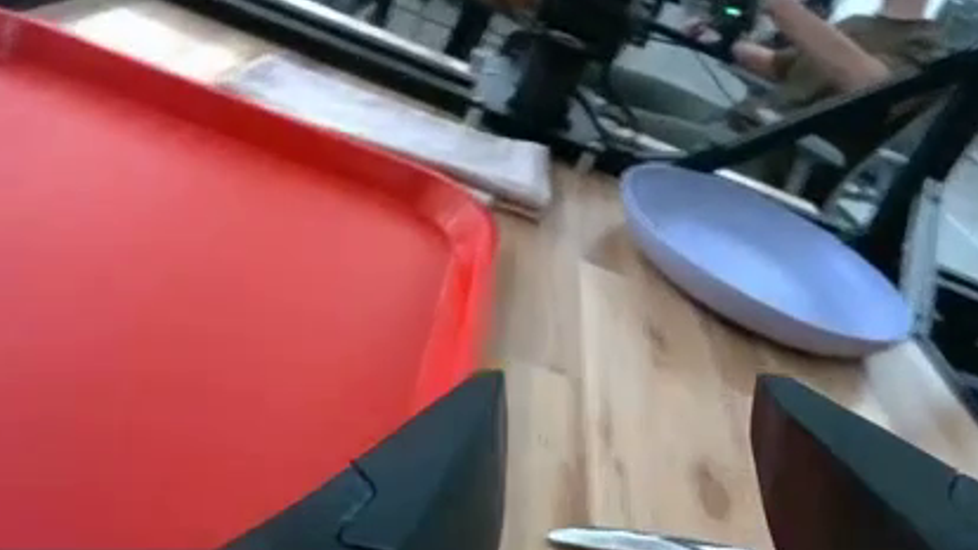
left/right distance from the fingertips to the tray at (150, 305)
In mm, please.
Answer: 189 mm to the left.
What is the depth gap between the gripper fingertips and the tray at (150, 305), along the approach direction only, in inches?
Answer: 7.9 in.
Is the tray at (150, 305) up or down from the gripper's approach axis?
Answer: Down.
